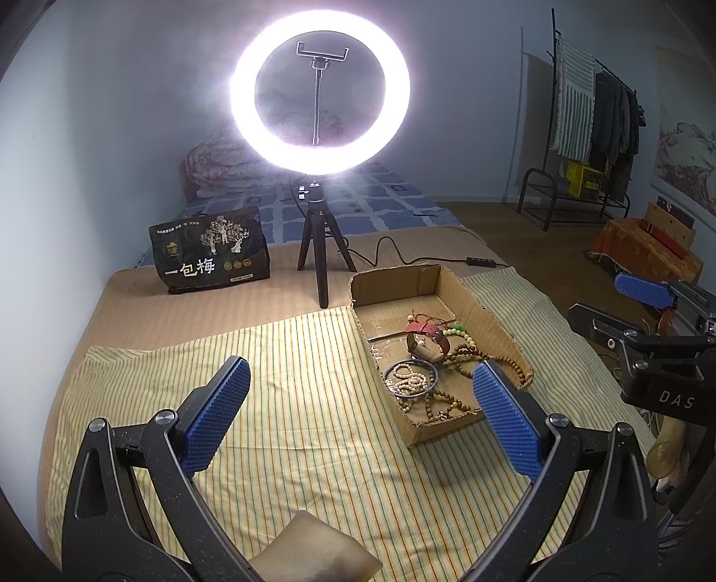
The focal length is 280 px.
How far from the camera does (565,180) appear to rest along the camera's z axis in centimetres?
151.3

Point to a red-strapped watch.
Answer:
(428, 338)

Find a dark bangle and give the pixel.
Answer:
(396, 368)

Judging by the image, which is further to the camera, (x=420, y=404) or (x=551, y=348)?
(x=551, y=348)

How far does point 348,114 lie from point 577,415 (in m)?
1.699

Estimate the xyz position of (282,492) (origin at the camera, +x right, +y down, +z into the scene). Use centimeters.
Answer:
(-7.9, 21.6, 21.5)

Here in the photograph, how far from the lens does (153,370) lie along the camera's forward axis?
0.320 metres

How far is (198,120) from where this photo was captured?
106.2cm

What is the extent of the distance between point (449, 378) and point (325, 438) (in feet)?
0.567

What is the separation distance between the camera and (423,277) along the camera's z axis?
459mm

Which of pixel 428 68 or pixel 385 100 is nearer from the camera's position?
pixel 385 100

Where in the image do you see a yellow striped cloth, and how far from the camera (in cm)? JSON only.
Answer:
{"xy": [287, 403], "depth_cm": 30.8}

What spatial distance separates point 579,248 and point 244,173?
6.646 feet

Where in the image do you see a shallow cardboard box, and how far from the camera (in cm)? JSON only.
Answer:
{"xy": [481, 312], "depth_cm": 36.7}

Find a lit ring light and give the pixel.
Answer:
(320, 96)

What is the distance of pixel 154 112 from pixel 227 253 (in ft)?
2.462

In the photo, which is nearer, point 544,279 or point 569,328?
point 569,328

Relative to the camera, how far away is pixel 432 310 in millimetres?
442

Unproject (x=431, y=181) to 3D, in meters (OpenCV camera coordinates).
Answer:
(0.515, -0.715, 1.826)

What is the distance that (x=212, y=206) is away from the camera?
0.946 metres

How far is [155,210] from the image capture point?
74.2 centimetres

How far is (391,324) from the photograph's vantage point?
1.363ft

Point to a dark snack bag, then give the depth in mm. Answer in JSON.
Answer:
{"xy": [210, 251], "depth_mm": 469}
